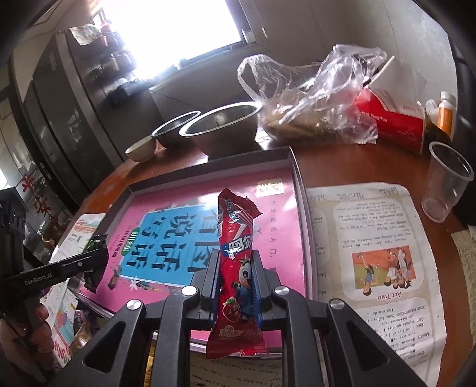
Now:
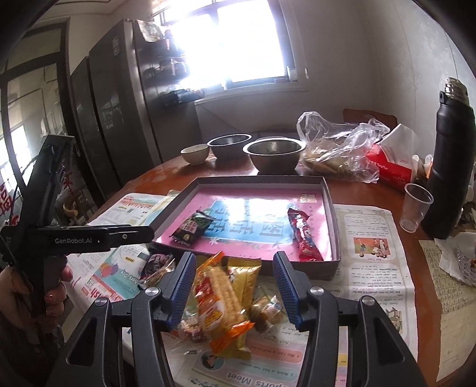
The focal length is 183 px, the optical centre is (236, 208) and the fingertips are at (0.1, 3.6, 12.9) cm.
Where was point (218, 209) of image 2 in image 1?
[145, 228]
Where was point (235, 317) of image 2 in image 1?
out of view
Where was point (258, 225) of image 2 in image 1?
[188, 251]
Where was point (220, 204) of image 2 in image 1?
[149, 218]
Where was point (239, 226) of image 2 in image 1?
[163, 257]
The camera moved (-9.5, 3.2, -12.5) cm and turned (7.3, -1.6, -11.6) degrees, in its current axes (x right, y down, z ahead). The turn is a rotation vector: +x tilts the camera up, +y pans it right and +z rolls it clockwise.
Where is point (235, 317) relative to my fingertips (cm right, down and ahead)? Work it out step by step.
Match in image 1: out of view, so can't triangulate
Depth by eye: about 13.9 cm
Right of the camera: about 0.0 cm
Down from the camera: about 9.5 cm
From the fingertips = (right, down, depth) - fingertips = (0.0, 9.5, 13.9) - (0.1, 3.6, 12.9) = (-0.1, 5.9, 1.0) cm
Between the fingers? no
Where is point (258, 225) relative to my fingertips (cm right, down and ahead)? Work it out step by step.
Match in image 1: (188, 251)
Lens distortion: small
Corrected for the turn = (188, 251) rotated by (-7.3, 1.6, 11.6) degrees = (182, 265)
Parallax in x = 182 - 258 = -76 px
Pixels from centre = 182 - 236 = -54 px
Depth = (focal length * move right - pixels from centre * move ahead) / parallax = (183 * (-9.5) - (-54) * (-12.5)) / (-76) = (-1738.5 - 675) / (-76) = -2413.5 / (-76) = 31.8 cm
Right of the camera = (x - centre x) * depth / focal length = (258 - 236) * 31.8 / 183 = 3.8 cm
Down from the camera = (y - centre y) * depth / focal length = (225 - 208) * 31.8 / 183 = 3.0 cm
From the fingertips = (right, down, depth) - fingertips = (3.8, 3.0, 31.8) - (0.1, 3.6, 12.9) = (3.7, -0.6, 18.9) cm
Between the fingers? no
